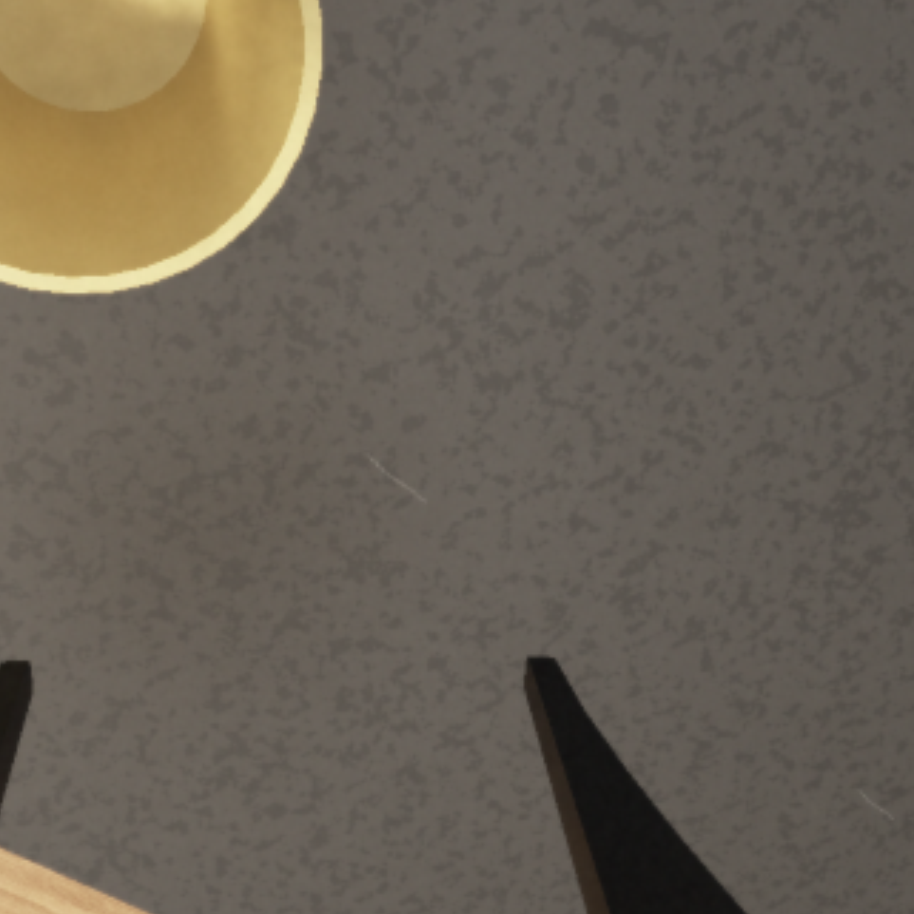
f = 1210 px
* **end effector lateral offset to the cup:** left: 4.8 centimeters
* **fingers-to-cup vertical offset, tool frame:** up: 6.3 centimeters
* **the surface at (681,385) left-right relation to gripper:** right
